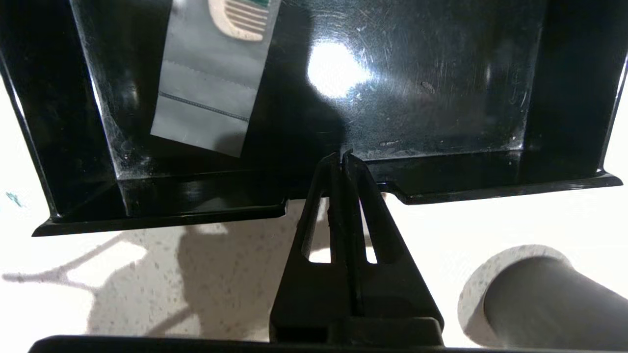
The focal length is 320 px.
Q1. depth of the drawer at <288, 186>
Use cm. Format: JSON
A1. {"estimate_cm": 13.7}

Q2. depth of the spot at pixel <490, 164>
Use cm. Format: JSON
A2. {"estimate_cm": 14.7}

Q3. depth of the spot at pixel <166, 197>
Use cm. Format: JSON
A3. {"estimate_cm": 12.7}

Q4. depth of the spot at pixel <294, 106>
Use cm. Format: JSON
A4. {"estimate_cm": 14.4}

